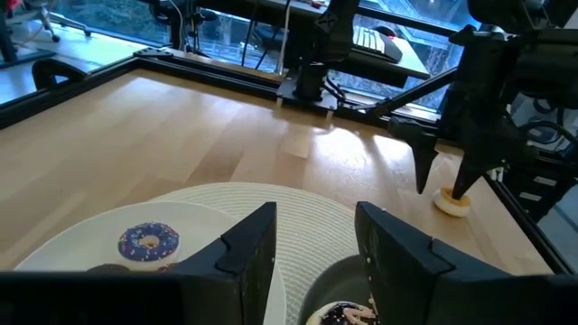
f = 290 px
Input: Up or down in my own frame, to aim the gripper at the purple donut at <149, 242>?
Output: down
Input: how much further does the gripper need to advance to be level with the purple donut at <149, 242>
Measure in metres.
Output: approximately 0.118m
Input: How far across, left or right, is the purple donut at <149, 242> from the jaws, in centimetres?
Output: left by 13.4cm
